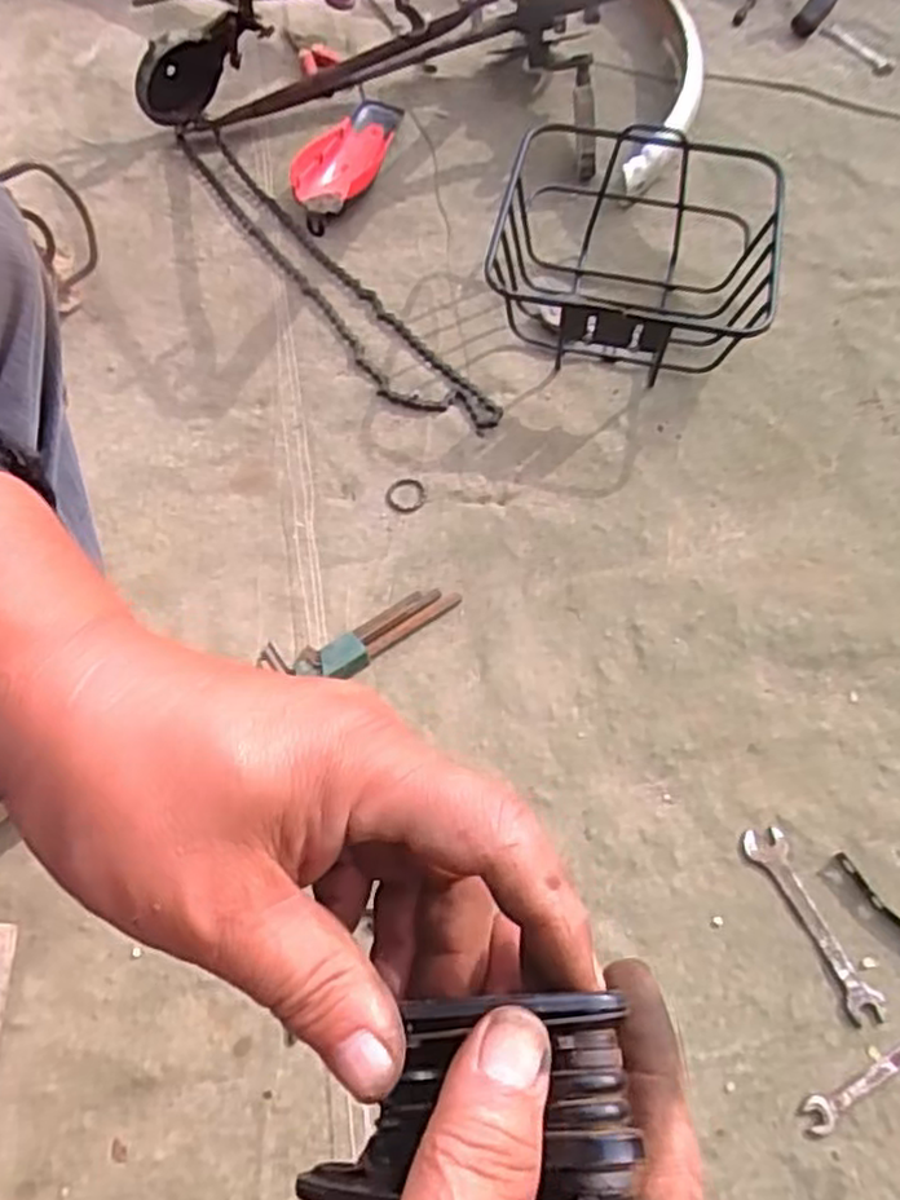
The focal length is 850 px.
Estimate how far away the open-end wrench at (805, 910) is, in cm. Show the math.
Edges: (753, 829), (879, 1024)
Actual span across the view: about 17.7 cm
Span in the image = sqrt((879 - 753)^2 + (1024 - 829)^2) = 232 px
Depth = focal length * actual span / span in the image = 850 * 17.7 / 232 = 64.8 cm
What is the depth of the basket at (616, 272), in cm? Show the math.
Edges: (485, 254), (781, 254)
Actual span across the view: about 29.4 cm
Span in the image = 781 - 485 = 296 px
Depth = focal length * actual span / span in the image = 850 * 29.4 / 296 = 84.4 cm
